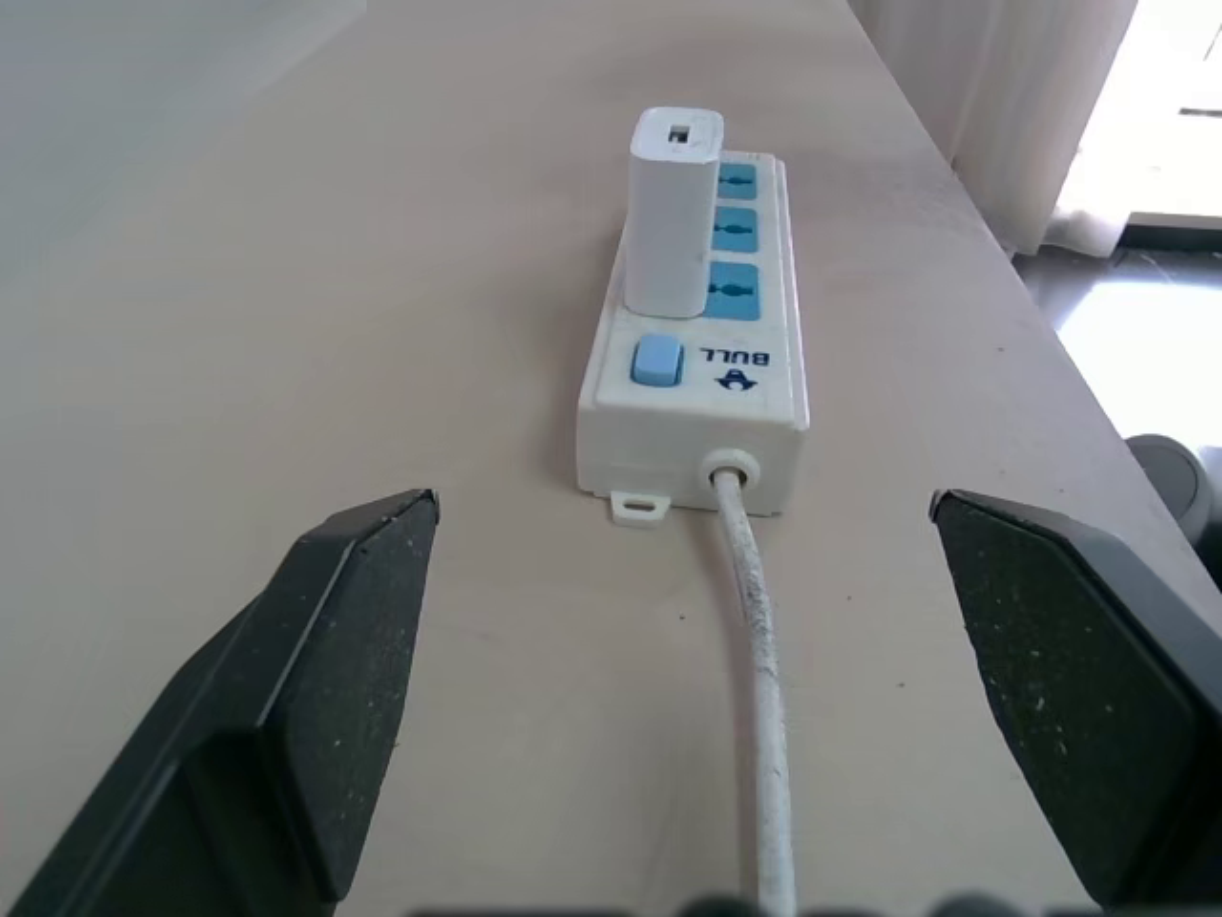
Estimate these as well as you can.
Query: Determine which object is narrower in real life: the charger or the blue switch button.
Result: The blue switch button.
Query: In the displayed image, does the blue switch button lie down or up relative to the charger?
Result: Down.
